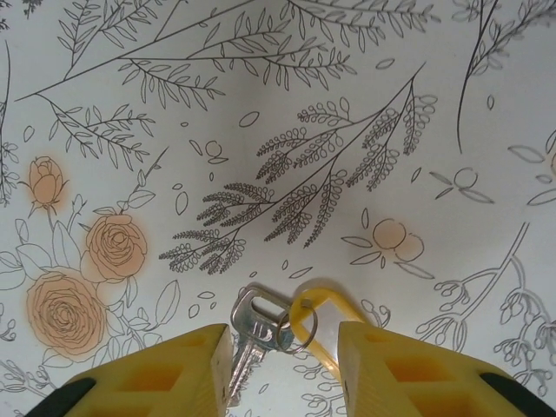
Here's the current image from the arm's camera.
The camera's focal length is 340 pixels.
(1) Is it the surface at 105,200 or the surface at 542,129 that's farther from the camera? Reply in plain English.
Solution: The surface at 105,200 is more distant.
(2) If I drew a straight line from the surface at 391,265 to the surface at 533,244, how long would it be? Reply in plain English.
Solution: 44 millimetres or so.
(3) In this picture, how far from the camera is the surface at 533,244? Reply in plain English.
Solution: The camera is 106 millimetres from the surface at 533,244.
